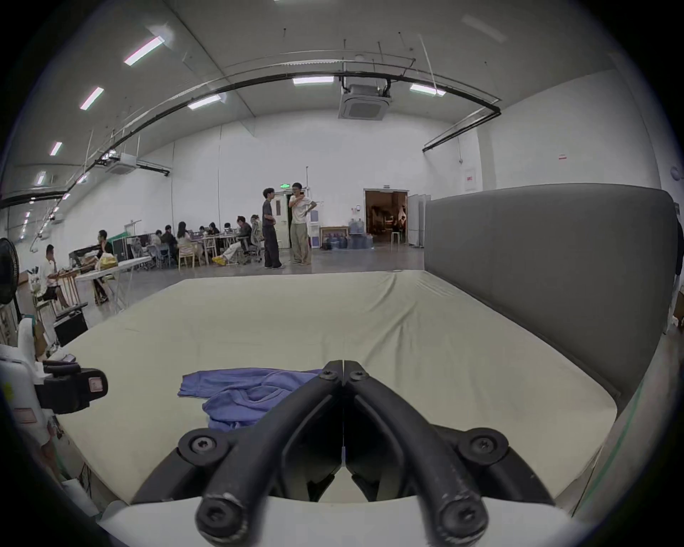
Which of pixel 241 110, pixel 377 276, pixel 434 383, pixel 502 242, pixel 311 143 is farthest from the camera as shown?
pixel 311 143

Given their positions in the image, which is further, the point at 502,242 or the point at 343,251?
the point at 343,251

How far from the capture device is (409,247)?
6.685m

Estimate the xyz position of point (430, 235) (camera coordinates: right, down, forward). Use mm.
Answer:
(605, -258, 1288)

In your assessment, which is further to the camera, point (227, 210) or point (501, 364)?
point (227, 210)

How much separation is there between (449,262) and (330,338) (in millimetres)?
847

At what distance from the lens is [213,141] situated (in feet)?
19.057

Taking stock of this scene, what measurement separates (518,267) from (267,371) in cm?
87.3

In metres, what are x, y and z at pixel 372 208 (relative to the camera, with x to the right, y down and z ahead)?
(1.159, -2.505, 7.445)

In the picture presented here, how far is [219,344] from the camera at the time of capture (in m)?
0.555

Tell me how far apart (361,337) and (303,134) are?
771.6cm

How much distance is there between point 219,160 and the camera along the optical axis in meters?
6.053

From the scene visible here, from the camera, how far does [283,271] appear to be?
3.833 m

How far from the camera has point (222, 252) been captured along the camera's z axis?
5516mm

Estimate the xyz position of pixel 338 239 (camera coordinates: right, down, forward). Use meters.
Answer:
(-0.116, -1.107, 6.520)

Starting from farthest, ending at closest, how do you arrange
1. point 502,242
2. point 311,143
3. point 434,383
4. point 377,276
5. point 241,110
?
point 311,143, point 241,110, point 377,276, point 502,242, point 434,383

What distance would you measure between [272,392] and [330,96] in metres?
7.785

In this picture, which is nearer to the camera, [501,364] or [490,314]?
[501,364]

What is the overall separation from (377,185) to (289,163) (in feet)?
10.639

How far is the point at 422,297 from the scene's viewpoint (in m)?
0.903

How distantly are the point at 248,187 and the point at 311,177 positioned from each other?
7.611 feet

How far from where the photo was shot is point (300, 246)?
14.743 feet

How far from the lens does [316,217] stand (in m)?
6.738
